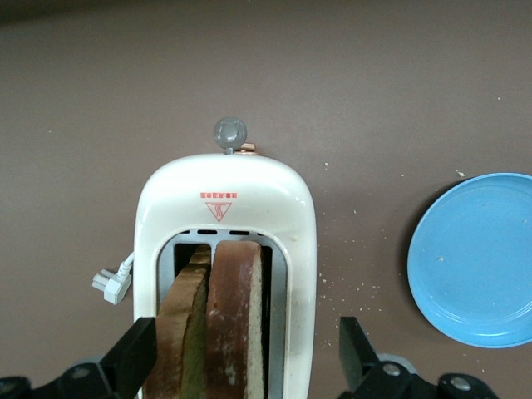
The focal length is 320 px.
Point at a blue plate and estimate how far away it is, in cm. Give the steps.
Pixel: (470, 253)
Endpoints: (470, 179), (470, 344)
Size in pixels = 344 - 179 = 165 px
Real size ≈ 18.7 cm
Depth = focal length · real size / size in pixels = 320 · 18.7 / 165 = 36.3 cm
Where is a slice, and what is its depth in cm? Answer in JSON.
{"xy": [233, 363], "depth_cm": 13.3}
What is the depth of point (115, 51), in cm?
35.8
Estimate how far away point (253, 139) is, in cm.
36.6
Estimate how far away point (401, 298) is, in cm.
38.2
